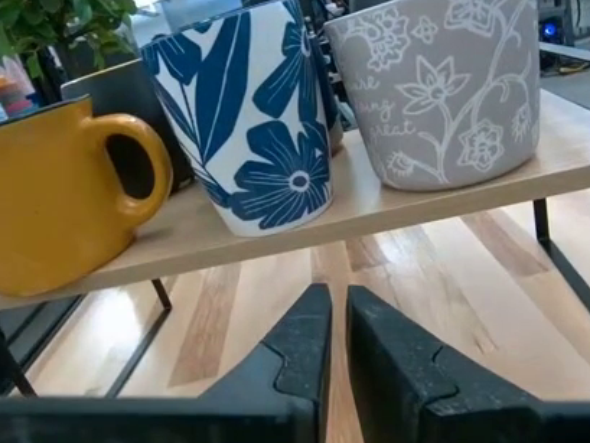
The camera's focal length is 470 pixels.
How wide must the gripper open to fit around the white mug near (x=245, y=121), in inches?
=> About 3.0 inches
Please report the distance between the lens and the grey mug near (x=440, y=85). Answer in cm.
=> About 20.9 centimetres
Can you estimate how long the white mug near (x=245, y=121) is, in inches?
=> About 4.4 inches
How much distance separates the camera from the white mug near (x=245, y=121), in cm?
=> About 22.6 centimetres
